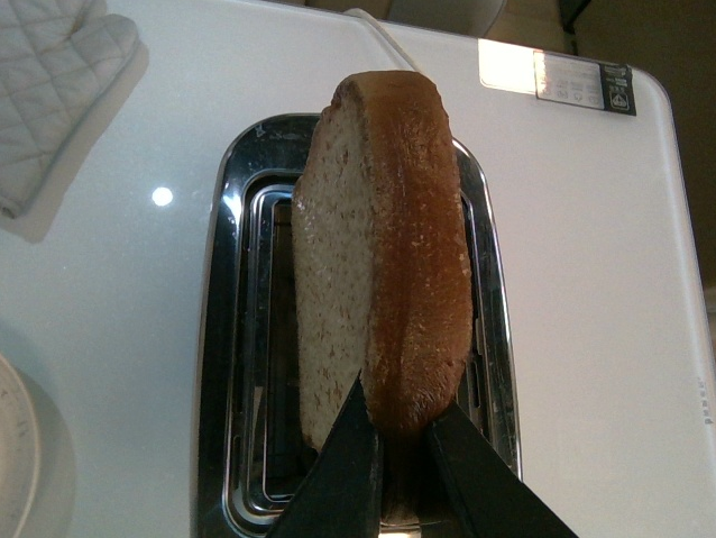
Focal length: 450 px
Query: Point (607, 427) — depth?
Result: 427 millimeters, roughly.
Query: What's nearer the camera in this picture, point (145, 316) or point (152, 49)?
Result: It looks like point (145, 316) is nearer.
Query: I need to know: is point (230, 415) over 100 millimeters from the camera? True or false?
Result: True.
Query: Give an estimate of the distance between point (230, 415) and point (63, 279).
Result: That's roughly 278 millimeters.
